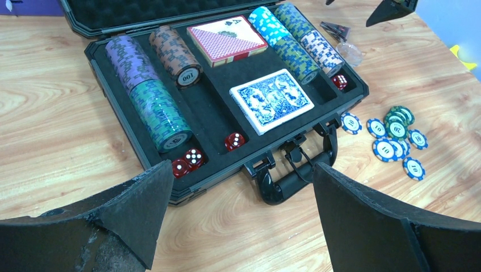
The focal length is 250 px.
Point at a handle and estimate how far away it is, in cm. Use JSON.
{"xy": [295, 173], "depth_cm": 30.2}
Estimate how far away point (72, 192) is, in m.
0.25
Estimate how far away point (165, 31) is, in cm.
29.1
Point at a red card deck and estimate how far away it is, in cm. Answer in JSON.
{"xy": [227, 41], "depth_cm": 32.1}
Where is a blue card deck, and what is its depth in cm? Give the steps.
Position in the image: (271, 100)
Opposite edges: (260, 77), (284, 123)
Apparent size = √((284 - 260)² + (123 - 77)²) = 52 px
Physical size ≈ 6.6 cm
Distance = focal length × physical size / apparent size = 250 × 6.6 / 52 = 31.7 cm
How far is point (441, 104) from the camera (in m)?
0.49
